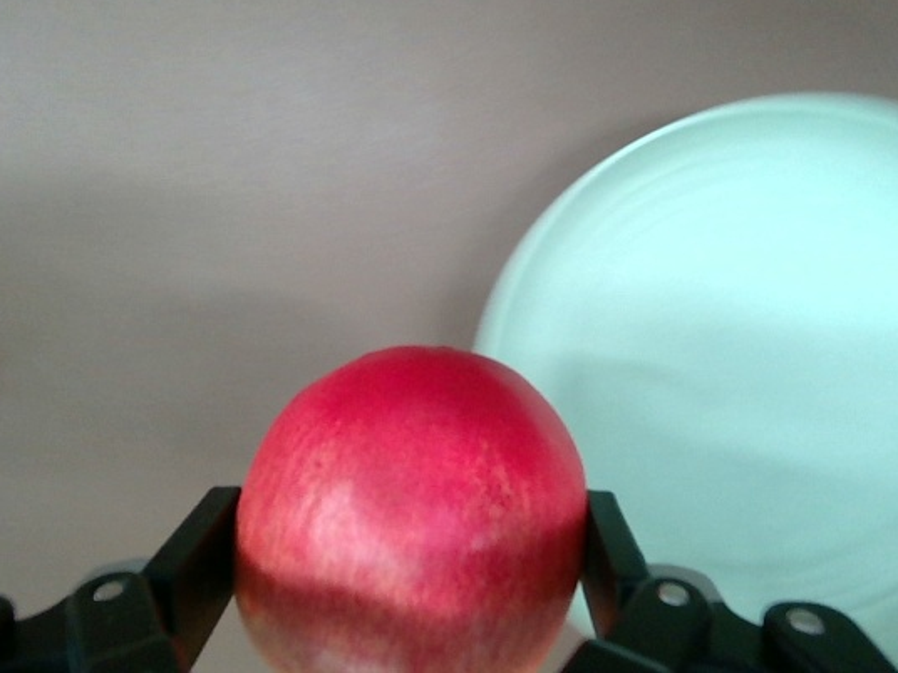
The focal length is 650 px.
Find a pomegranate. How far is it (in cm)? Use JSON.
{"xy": [412, 513], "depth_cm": 12.1}
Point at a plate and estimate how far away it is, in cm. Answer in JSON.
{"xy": [748, 312], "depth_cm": 26.2}
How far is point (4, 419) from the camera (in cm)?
30.7
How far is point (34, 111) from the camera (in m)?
0.295
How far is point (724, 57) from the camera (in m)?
0.259
